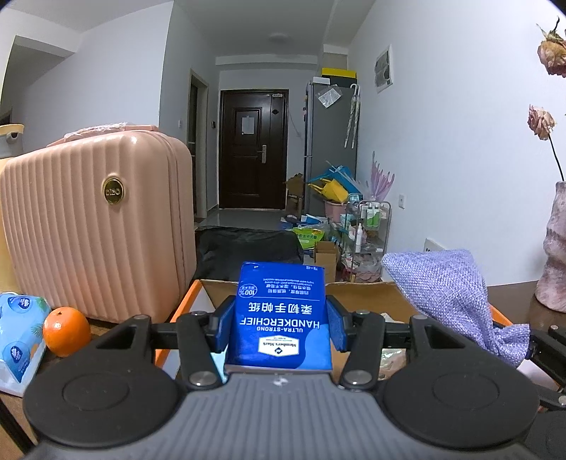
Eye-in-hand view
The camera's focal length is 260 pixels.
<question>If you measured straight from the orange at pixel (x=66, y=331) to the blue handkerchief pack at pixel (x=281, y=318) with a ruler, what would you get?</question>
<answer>0.25m</answer>
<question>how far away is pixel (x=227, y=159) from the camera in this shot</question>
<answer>4.37m</answer>
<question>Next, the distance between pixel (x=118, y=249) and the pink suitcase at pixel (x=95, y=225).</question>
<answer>0.04m</answer>
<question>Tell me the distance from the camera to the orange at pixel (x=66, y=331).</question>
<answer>0.20m</answer>
